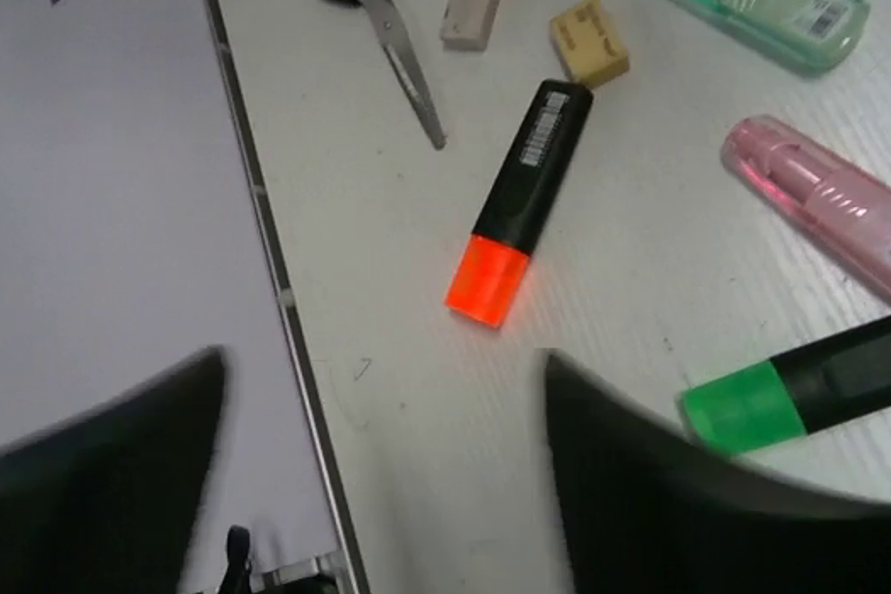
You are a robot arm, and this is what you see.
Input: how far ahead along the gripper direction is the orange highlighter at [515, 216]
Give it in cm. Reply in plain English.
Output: Close to 11.3 cm.
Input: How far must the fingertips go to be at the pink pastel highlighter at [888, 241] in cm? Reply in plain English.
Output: The pink pastel highlighter at [888, 241] is 17.6 cm away.
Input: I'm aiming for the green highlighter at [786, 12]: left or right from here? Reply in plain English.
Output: Right.
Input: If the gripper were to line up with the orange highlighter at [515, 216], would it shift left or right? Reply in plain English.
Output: I'm going with right.
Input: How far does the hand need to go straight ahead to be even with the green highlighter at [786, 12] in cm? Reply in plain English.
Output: Around 14.7 cm to go.
